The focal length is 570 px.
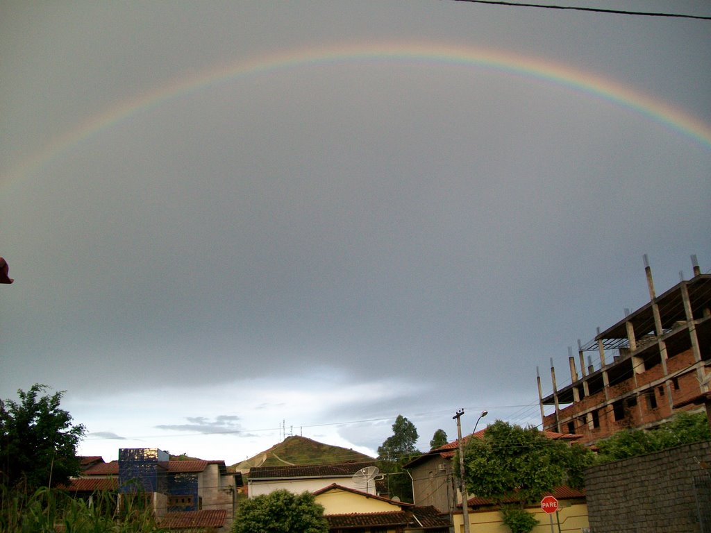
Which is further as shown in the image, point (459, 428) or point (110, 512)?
point (459, 428)

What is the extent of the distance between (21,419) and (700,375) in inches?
2144

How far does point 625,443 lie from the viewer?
37.5 m

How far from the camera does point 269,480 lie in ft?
161

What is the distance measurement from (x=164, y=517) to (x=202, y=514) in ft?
127

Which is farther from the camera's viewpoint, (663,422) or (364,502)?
(663,422)

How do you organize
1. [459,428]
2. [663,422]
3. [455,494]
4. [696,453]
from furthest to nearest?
[663,422]
[455,494]
[459,428]
[696,453]

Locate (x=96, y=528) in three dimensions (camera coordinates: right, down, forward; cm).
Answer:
(-293, 296, 644)

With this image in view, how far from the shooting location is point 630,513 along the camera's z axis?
72.3ft

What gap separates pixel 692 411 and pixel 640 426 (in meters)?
9.64

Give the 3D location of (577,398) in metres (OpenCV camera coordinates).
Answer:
(27.68, 16.50, 71.19)

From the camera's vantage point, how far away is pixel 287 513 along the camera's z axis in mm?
35844

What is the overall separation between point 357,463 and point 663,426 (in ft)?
99.1

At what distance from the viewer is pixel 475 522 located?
1613 inches

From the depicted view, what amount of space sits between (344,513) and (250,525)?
8997 mm

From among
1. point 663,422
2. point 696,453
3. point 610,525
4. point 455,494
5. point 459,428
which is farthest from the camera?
point 663,422

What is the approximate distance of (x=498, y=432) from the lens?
4122cm

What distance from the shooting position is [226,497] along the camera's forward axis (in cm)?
5638

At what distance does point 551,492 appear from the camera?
40250mm

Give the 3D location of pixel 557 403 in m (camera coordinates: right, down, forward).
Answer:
(27.36, 18.54, 77.12)

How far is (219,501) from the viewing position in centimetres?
5575

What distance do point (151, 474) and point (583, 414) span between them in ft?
161

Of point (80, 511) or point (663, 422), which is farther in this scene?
point (663, 422)
